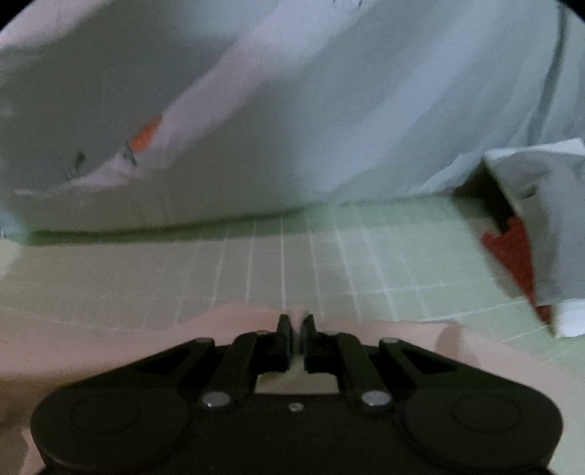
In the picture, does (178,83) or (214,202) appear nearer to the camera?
(178,83)

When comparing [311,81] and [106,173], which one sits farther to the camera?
[106,173]

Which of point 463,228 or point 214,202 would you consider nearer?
point 214,202

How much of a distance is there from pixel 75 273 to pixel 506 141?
2.508 ft

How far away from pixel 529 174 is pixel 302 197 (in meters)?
0.354

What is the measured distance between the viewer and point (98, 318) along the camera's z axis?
282mm

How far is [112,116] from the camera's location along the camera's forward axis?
0.230 metres

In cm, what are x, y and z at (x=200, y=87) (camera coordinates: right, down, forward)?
(-10.4, -17.6, 23.3)

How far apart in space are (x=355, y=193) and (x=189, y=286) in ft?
0.844

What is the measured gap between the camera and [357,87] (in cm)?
24.9

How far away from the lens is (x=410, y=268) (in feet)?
1.171

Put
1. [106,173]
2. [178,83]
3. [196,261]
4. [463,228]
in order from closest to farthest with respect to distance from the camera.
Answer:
[178,83], [106,173], [196,261], [463,228]

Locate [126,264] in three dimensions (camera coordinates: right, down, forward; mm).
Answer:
(-265, 13, 358)

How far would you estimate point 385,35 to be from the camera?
0.204 metres

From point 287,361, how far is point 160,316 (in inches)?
10.16

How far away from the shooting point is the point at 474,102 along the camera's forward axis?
0.281m

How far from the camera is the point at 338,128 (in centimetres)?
28.5

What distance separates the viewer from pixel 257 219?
391mm

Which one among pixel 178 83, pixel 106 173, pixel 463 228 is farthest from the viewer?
pixel 463 228

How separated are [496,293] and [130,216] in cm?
52.4

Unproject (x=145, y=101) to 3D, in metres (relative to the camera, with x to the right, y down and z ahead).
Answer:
(-0.170, -0.169, 0.230)

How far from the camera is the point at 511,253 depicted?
0.320 meters

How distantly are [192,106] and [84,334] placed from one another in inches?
12.13
